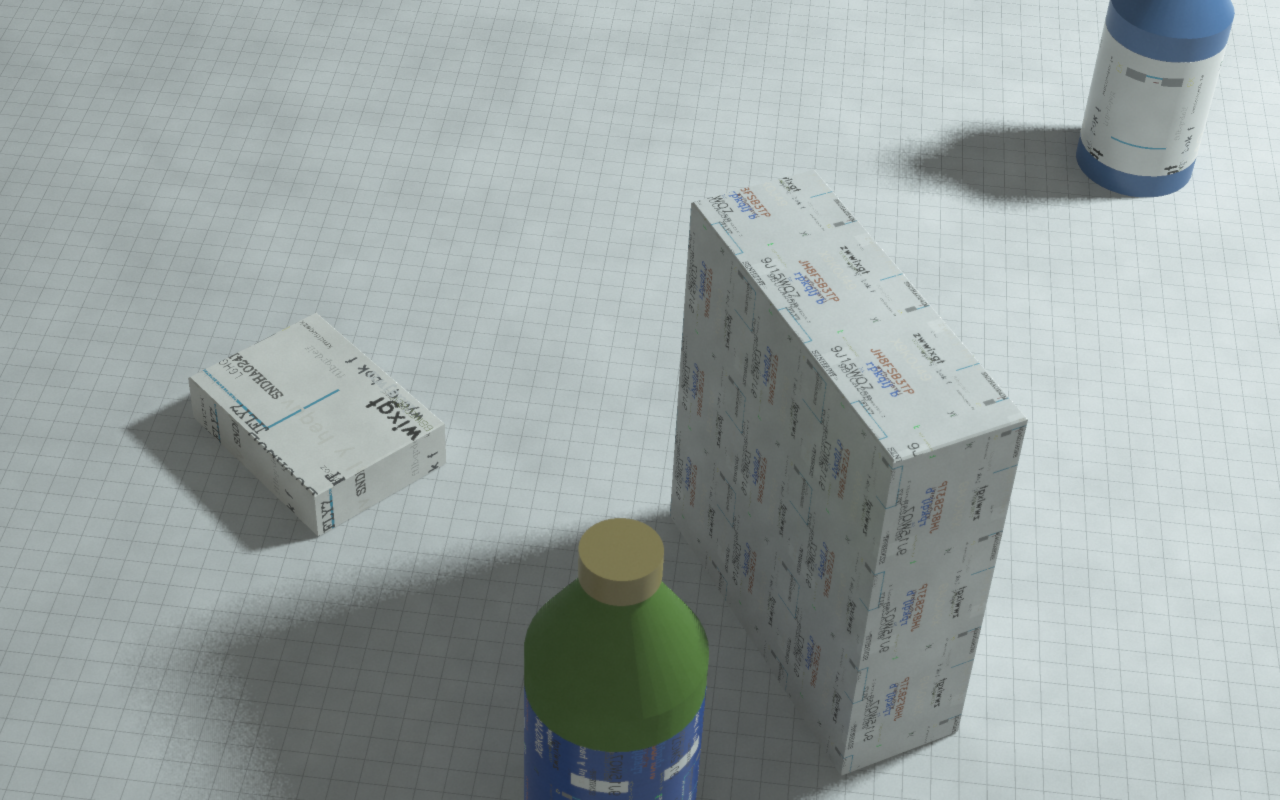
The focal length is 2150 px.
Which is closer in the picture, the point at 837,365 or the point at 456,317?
the point at 837,365

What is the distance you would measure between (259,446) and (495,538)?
0.385 feet

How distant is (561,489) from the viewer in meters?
1.018

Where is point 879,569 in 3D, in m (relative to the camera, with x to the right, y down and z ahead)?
(0.091, 0.064, 0.814)

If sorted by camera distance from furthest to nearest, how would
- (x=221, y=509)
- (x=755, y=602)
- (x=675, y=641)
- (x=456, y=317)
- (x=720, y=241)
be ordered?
(x=456, y=317), (x=221, y=509), (x=755, y=602), (x=720, y=241), (x=675, y=641)

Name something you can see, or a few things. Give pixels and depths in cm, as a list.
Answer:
- bottle (614, 678): 76.1 cm

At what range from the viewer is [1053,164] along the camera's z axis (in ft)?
3.998

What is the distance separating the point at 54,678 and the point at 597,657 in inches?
11.42

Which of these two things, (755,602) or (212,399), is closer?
(755,602)

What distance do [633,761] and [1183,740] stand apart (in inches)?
10.86

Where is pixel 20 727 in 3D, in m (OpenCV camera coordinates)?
(-0.261, 0.138, 0.905)

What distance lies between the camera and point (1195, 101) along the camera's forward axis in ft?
3.804

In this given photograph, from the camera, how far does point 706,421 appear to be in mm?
931

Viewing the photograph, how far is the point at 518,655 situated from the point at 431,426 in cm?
12.6

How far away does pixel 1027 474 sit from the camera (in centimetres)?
103.7

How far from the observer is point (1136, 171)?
3.897 ft

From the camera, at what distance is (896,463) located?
0.774m

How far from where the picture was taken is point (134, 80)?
4.083 ft
